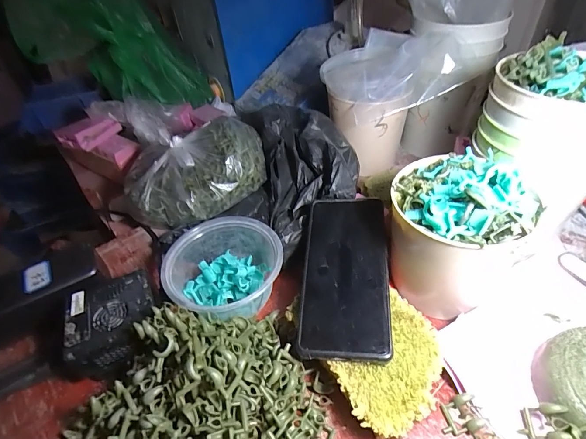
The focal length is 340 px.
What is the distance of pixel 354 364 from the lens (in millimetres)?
272

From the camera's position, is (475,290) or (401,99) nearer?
(475,290)

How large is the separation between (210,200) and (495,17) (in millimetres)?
383

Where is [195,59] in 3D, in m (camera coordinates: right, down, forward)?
(-0.231, -0.382, 0.807)

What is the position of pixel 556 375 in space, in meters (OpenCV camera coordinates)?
(0.204, 0.121, 0.263)

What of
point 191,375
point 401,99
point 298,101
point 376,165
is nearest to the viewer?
point 191,375

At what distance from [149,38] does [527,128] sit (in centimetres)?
66.0

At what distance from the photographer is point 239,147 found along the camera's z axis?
417 mm

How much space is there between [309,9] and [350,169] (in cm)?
53.9

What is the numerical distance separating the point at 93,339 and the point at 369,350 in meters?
0.234

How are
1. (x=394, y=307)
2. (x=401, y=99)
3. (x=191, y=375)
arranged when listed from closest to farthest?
(x=191, y=375) → (x=394, y=307) → (x=401, y=99)

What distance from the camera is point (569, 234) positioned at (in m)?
0.396

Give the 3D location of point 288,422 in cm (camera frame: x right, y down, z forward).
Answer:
(-0.3, 15.6, 26.0)

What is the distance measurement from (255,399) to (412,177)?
230mm

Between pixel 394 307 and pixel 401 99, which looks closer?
pixel 394 307

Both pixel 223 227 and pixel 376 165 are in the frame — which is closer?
pixel 223 227

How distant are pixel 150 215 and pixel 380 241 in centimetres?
28.7

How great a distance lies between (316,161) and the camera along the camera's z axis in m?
0.413

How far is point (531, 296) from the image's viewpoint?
0.335 meters

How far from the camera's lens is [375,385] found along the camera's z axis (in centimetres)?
26.3

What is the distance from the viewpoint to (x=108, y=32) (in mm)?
590

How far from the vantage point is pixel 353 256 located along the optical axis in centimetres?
32.0

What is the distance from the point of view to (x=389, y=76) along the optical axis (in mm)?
391
